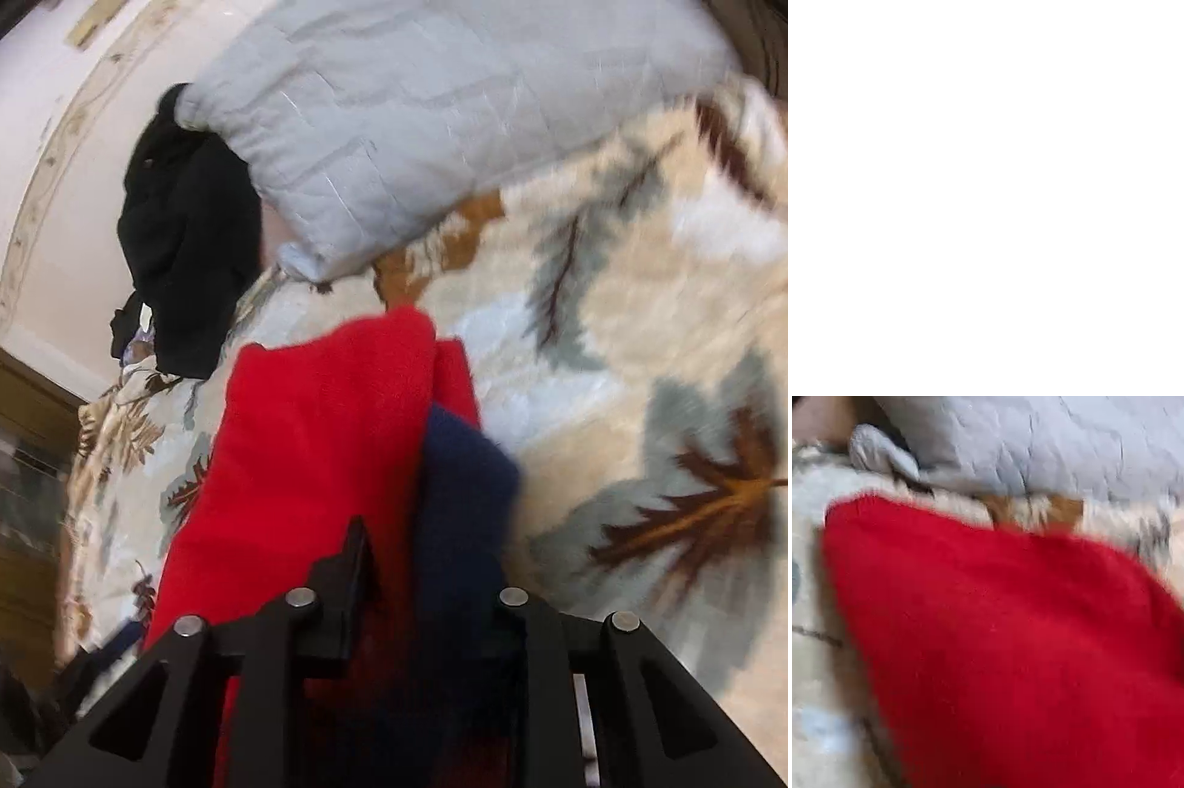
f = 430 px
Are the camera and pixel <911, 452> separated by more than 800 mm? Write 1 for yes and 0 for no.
0
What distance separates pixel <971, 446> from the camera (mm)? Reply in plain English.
It's about 370 mm away.
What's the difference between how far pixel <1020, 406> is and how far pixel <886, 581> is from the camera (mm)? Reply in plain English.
It's 173 mm farther away.
